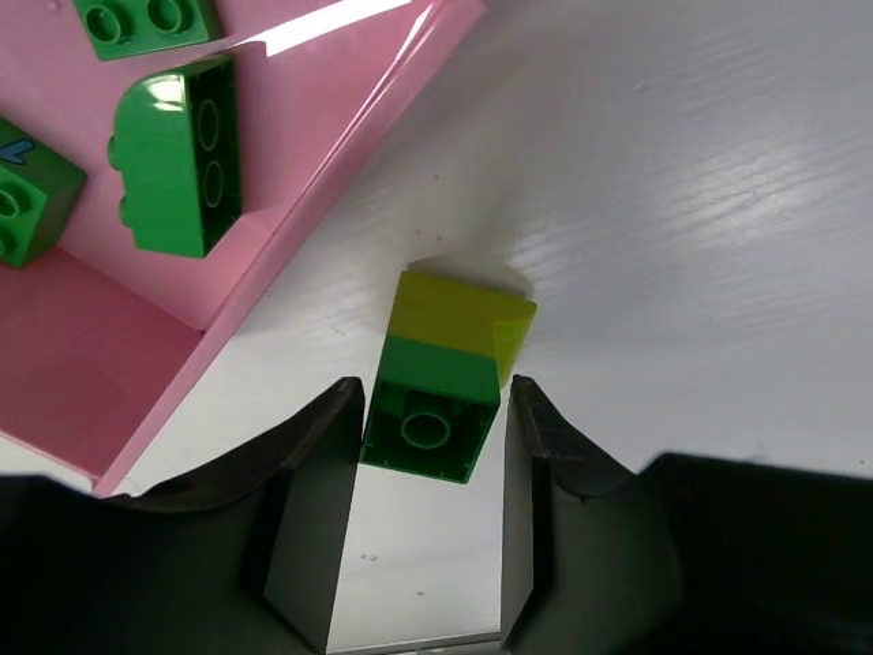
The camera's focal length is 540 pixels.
Operator: If I poke the large pink bin at (113, 328) on its left side, will it slide toward the centre of the photo?
[1] yes
[2] no
Robot: 1
Operator: A hand reaching in from which edge of the photo is more likely to knock the large pink bin at (113, 328), left or right?
[1] right
[2] left
Robot: 2
